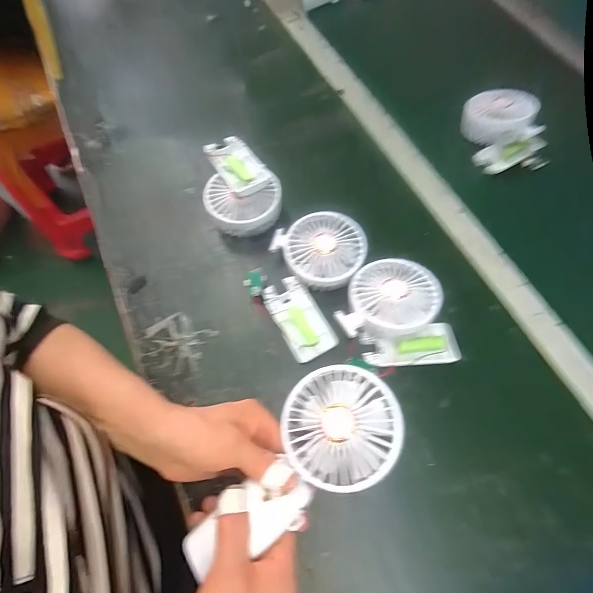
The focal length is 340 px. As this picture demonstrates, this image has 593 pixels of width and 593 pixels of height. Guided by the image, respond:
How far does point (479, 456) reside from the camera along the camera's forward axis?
31.9 centimetres

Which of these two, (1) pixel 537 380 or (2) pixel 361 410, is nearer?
(2) pixel 361 410

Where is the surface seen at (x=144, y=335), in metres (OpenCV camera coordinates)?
(-0.168, 0.043, 0.373)

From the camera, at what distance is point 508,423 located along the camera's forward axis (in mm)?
331

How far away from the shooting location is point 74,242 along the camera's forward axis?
1182 mm

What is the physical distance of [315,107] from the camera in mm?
515

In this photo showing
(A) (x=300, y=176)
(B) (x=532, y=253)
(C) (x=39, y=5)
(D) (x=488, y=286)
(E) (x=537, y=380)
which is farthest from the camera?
(C) (x=39, y=5)

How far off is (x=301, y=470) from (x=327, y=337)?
0.147m

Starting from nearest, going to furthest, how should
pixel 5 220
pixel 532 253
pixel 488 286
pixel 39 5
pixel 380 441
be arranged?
pixel 380 441
pixel 488 286
pixel 532 253
pixel 39 5
pixel 5 220

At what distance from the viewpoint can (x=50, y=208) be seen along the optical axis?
3.453ft

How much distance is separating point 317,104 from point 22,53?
84.8cm

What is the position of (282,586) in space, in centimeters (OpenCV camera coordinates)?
(-0.9, 18.5, 21.4)

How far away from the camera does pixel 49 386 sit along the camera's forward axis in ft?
0.908

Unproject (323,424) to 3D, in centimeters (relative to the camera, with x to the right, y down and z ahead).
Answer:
(2.0, 9.4, 24.7)

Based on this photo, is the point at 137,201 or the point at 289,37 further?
the point at 289,37

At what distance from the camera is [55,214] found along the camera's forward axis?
3.506 feet

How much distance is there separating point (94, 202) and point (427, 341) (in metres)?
0.456

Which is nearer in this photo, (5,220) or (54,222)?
(54,222)

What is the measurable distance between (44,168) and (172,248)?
1.380m

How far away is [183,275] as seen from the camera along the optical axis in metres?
0.397

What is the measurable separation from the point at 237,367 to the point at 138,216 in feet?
0.819

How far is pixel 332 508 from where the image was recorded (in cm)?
30.4
